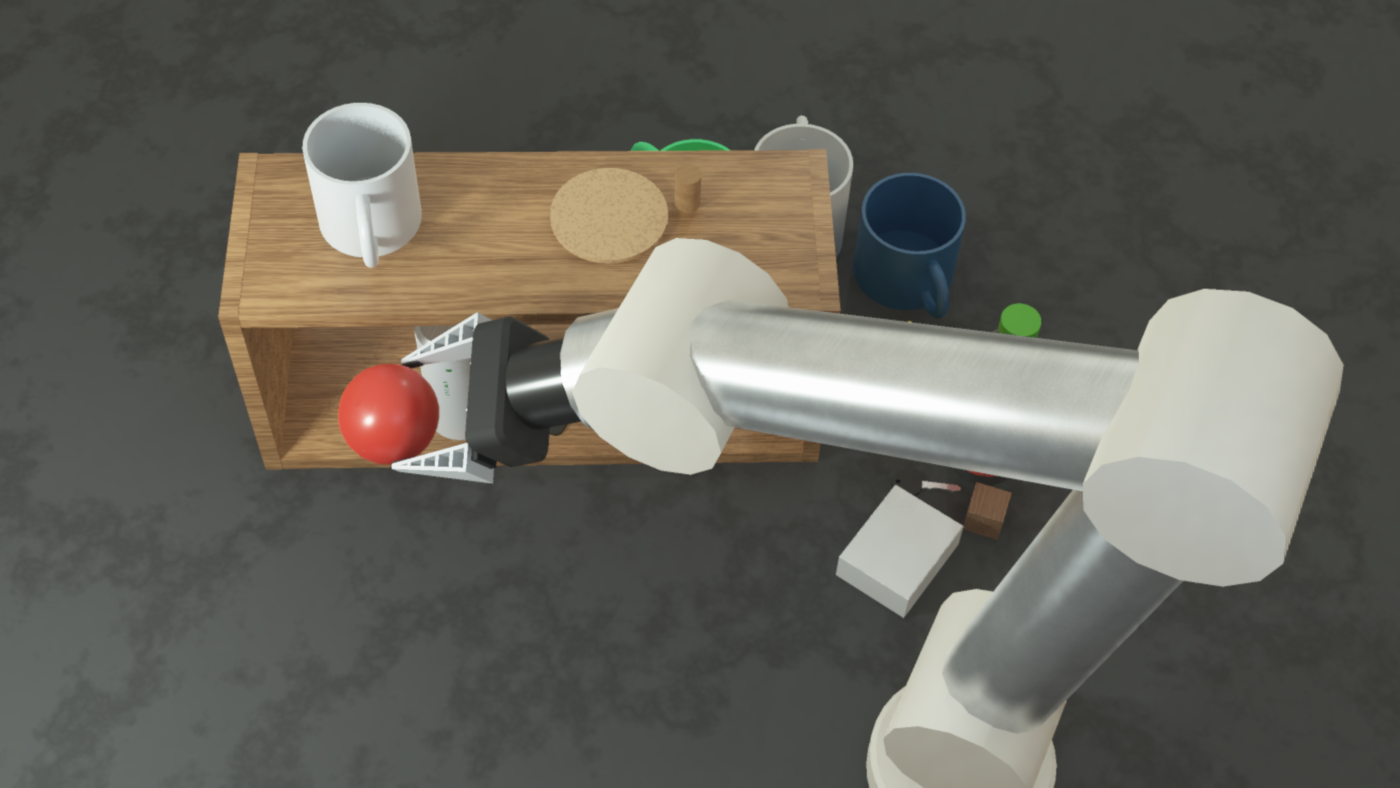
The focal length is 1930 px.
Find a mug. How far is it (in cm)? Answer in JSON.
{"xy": [909, 227], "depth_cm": 172.2}
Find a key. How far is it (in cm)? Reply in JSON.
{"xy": [916, 483], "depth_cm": 158.2}
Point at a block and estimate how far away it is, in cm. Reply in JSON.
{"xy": [987, 511], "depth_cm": 153.9}
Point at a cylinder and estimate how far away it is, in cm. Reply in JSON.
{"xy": [687, 188], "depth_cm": 144.0}
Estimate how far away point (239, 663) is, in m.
1.481
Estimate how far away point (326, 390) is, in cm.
160.4
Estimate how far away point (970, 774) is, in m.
1.304
